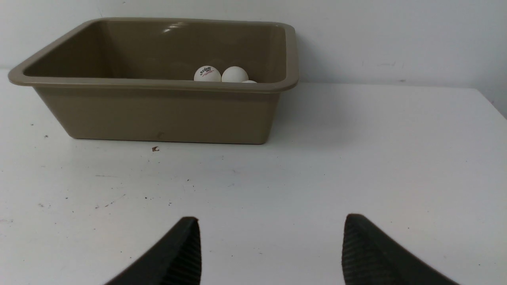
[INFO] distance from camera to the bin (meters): 0.394
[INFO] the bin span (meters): 0.297
